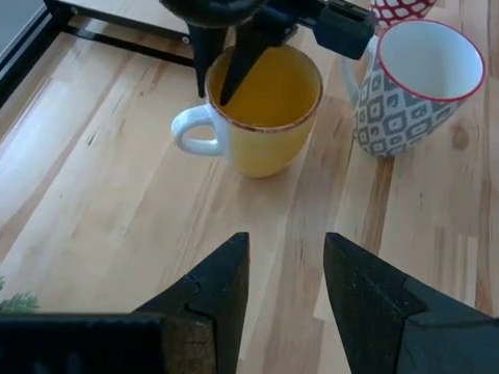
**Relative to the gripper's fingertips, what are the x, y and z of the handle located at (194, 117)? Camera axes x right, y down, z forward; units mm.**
-60, -73, 142

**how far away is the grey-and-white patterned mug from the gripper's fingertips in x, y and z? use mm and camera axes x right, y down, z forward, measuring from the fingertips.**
137, -125, 188

